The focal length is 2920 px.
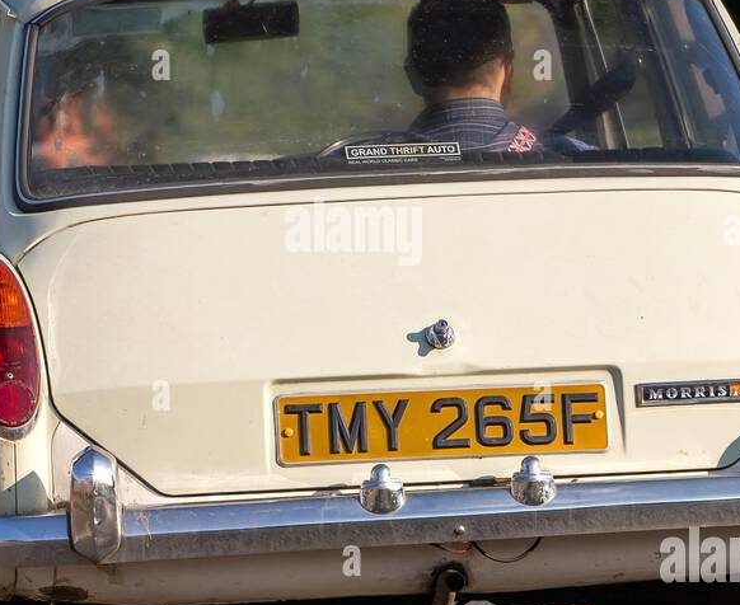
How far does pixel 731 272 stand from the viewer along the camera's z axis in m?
6.41

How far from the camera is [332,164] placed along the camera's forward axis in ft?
21.2

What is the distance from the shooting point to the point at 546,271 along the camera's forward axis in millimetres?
6307

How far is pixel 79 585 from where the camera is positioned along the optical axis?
608 cm

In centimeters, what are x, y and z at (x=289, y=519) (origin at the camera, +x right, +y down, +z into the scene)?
(-17, 45, 600)

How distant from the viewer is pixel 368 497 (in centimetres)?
605

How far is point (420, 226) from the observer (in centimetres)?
629

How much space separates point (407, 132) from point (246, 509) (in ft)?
3.60

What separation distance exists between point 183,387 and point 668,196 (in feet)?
3.86

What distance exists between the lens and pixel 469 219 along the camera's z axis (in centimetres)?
631

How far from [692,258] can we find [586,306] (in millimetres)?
277

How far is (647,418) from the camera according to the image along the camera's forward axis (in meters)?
6.29

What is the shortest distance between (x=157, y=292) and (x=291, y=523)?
1.91 feet

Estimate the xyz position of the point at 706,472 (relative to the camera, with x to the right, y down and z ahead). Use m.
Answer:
(0.73, 0.37, 6.32)

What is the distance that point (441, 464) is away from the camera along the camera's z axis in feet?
20.2

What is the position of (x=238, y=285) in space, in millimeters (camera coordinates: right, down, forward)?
(-280, -36, 6198)

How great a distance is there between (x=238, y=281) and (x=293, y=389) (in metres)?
0.26

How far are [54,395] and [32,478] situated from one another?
18 centimetres
